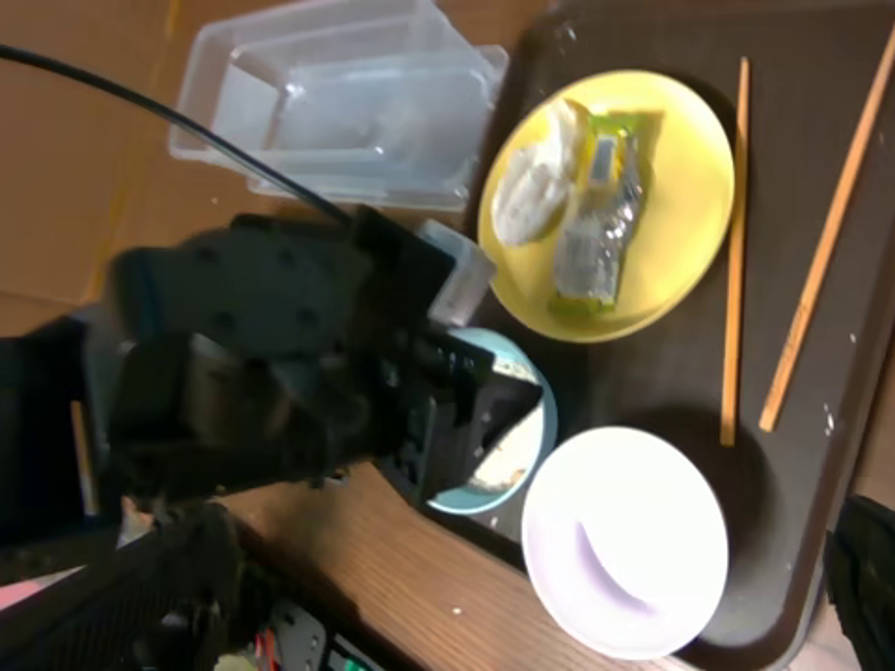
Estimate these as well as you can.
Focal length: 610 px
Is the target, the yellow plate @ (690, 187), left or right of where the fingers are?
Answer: Right.
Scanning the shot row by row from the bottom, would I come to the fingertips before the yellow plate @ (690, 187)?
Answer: Yes.
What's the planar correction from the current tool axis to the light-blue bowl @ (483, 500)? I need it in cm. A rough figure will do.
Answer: Left 3 cm / down 20 cm.
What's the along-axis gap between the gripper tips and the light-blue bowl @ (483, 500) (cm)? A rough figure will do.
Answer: Approx. 25 cm.
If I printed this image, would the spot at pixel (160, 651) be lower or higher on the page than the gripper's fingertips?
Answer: Lower.
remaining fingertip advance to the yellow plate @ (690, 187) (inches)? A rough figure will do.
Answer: Approx. 12 in.
